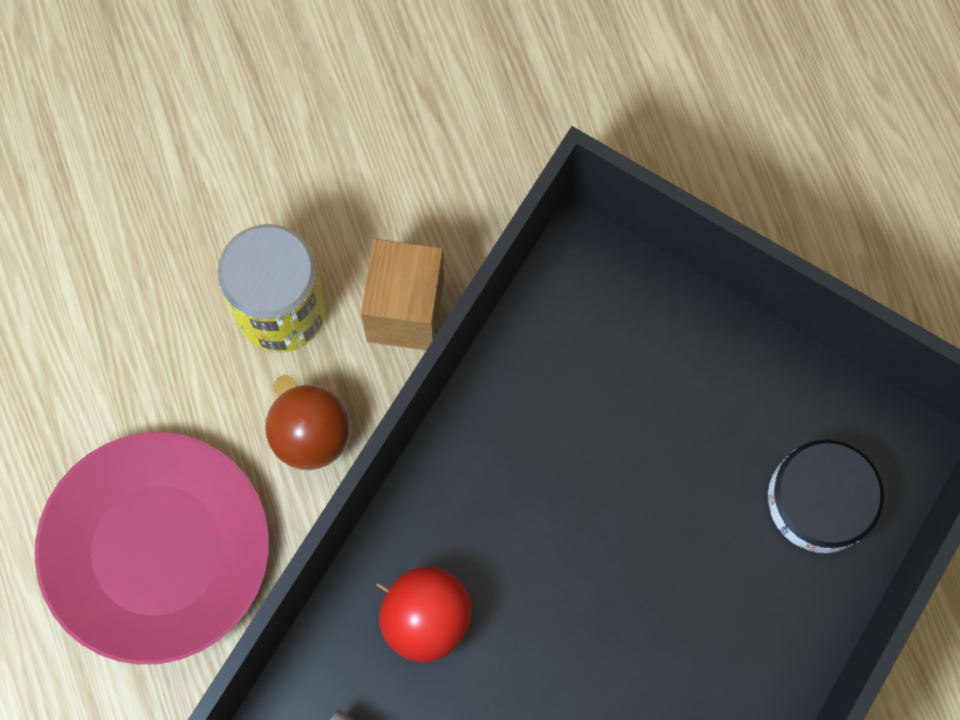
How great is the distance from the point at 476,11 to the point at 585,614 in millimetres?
518

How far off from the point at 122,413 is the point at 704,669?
500 millimetres

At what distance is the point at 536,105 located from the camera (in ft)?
4.575

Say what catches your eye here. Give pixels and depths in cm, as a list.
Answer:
- can (826,496): 127.7 cm

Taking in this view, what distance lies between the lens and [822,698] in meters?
1.274

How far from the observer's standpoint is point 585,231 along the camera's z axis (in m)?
1.364

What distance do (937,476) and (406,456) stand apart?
0.422m

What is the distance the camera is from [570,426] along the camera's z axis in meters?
1.324

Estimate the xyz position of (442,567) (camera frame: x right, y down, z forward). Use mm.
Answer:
(-29, 162, 1295)

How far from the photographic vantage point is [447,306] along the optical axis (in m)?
1.350

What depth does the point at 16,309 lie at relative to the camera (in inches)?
52.95

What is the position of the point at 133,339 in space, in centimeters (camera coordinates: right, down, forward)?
(-28.0, -1.7, 134.0)

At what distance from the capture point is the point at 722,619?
128.8 cm

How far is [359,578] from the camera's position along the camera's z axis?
1.292 metres

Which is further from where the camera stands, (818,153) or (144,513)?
(818,153)

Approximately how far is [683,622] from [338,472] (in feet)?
0.966

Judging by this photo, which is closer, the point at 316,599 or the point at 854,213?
the point at 316,599
